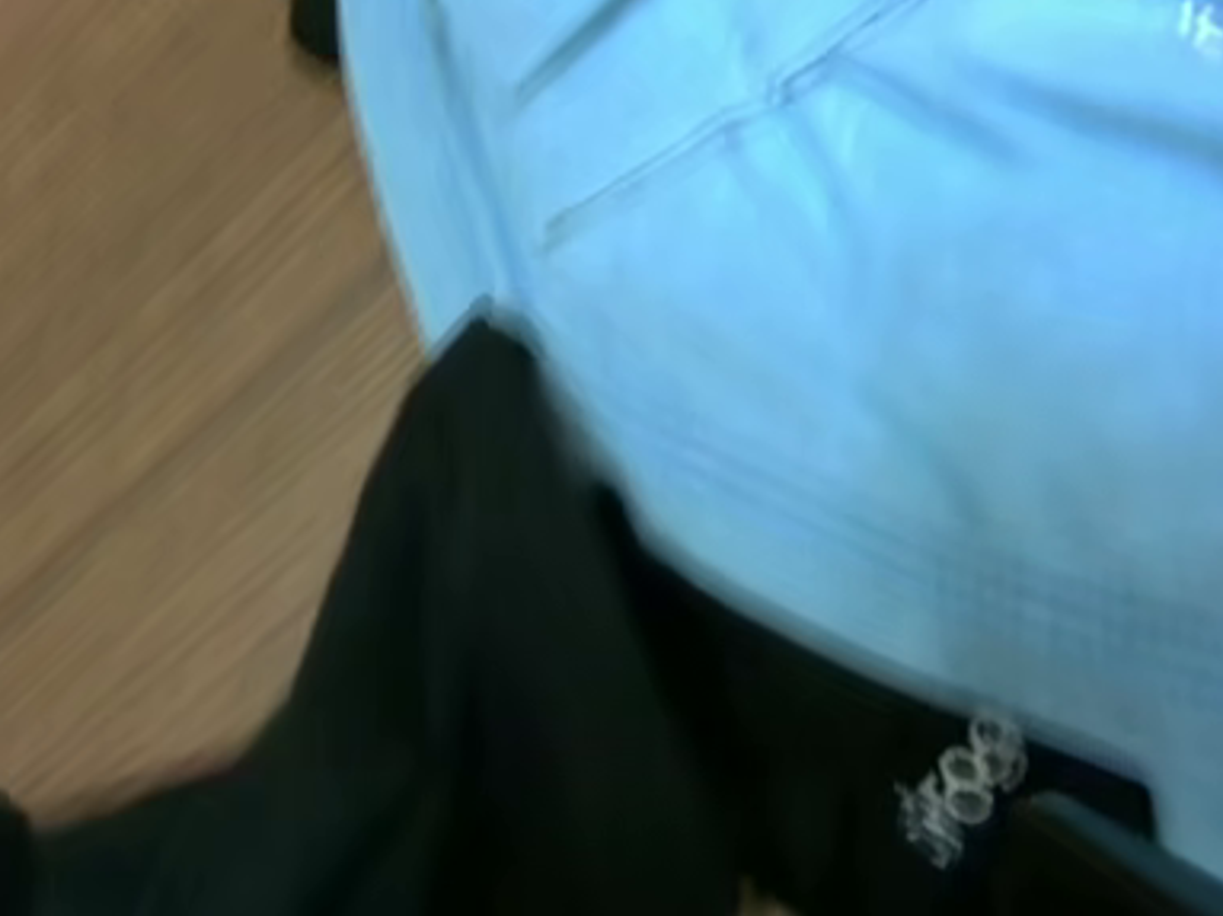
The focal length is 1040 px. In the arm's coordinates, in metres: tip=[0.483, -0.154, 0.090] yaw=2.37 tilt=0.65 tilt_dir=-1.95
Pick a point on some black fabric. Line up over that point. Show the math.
Black fabric: pixel (560, 751)
Where the gripper would land: (653, 759)
Gap right in the image: about -0.016 m
Gap up in the image: about 0.001 m
Image right, in the arm's axes = (cos(yaw), sin(yaw)) = (cos(2.37), sin(2.37)) = (-0.717, 0.697)
Image up, in the arm's axes = (-sin(yaw), cos(yaw)) = (-0.697, -0.717)
Move = gap right * image right + gap up * image up = -0.016 * (-0.717, 0.697) + 0.001 * (-0.697, -0.717) = (0.011, -0.012) m
Goal = tip + move = (0.483, -0.154) + (0.011, -0.012) = (0.494, -0.166) m
Distance to move = sqrt(0.011^2 + (-0.012)^2) = 0.016 m
Lined up to begin with (within 0.02 m)? 0.016 < 0.02, so yes
